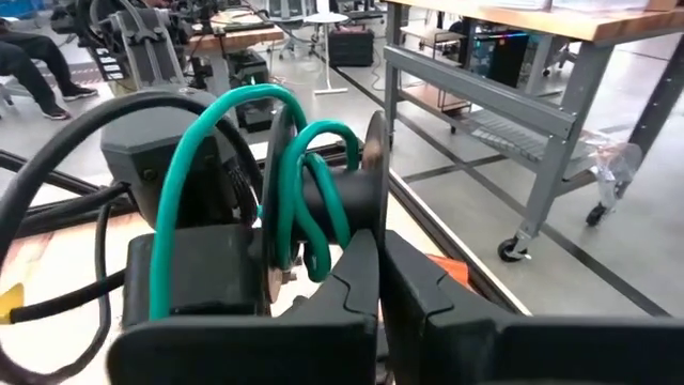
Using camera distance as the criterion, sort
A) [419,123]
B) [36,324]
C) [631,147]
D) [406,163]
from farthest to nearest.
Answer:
1. [419,123]
2. [406,163]
3. [631,147]
4. [36,324]

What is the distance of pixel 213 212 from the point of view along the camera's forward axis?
0.188 metres

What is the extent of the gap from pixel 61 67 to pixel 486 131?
3810 mm

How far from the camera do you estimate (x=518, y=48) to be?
295.5 cm

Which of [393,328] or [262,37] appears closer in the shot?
[393,328]

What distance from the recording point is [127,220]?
25.89 inches

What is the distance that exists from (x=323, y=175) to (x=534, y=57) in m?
3.403

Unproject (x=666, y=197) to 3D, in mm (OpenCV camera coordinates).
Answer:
(1817, 45, 1915)

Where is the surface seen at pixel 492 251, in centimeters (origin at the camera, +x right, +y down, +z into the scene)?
(70.6, 29.0, 160.7)

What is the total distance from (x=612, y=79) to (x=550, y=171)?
312.9cm

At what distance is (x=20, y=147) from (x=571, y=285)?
3.708 meters

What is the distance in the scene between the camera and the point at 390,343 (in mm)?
86

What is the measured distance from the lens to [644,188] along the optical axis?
1.986 meters

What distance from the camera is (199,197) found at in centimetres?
18.1

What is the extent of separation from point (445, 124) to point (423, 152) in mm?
517

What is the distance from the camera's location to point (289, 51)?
473.5cm

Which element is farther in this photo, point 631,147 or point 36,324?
point 631,147

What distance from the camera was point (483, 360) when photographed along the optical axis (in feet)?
0.136

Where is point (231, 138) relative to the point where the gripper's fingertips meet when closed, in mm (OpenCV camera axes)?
(-64, -43, 60)

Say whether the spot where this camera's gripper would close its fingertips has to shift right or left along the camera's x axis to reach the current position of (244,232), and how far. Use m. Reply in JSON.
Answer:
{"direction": "left", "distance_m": 0.050}

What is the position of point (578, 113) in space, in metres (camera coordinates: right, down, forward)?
(0.793, -0.251, 1.143)

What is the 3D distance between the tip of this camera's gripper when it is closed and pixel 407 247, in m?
0.022

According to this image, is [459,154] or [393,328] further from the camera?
[459,154]

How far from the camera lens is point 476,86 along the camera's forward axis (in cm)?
151.1

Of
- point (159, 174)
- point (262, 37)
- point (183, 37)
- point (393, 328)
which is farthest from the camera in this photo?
point (262, 37)

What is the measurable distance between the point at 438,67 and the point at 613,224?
3.909ft

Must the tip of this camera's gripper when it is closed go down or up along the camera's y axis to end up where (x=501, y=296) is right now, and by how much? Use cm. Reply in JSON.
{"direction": "down", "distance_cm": 12.8}
